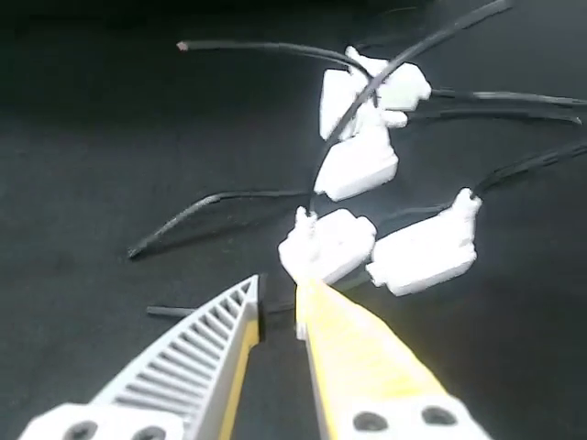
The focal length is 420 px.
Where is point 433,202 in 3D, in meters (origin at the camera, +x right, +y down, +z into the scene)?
(0.097, -0.008, 0.270)

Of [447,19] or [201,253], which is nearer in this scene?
[201,253]

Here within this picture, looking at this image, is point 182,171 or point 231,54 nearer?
point 182,171

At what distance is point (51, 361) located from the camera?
0.721 ft

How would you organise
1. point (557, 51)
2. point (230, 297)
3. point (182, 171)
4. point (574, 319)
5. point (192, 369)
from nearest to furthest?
point (192, 369) < point (230, 297) < point (574, 319) < point (182, 171) < point (557, 51)

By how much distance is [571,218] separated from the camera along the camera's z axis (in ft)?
0.857

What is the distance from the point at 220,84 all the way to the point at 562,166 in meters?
0.256

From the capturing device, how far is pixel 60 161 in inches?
11.62

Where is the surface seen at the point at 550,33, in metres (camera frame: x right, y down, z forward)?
(0.235, -0.159, 0.366)

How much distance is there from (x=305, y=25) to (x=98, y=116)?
0.648ft

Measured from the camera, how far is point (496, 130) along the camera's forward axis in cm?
30.4

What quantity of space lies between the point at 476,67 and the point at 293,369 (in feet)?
0.926

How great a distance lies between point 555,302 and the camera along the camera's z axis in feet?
0.760

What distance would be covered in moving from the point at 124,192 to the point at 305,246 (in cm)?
13.9

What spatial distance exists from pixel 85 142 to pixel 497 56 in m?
0.336

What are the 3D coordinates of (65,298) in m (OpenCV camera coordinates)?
(-0.124, 0.048, 0.239)

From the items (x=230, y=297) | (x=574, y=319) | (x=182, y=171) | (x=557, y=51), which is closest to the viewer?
(x=230, y=297)

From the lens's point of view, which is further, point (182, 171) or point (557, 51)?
point (557, 51)

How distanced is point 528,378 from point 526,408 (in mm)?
15

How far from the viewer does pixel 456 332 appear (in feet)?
0.734

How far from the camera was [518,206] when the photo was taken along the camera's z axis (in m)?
0.267

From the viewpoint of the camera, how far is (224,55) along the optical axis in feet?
1.173

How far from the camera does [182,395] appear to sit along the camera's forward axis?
8.2 centimetres
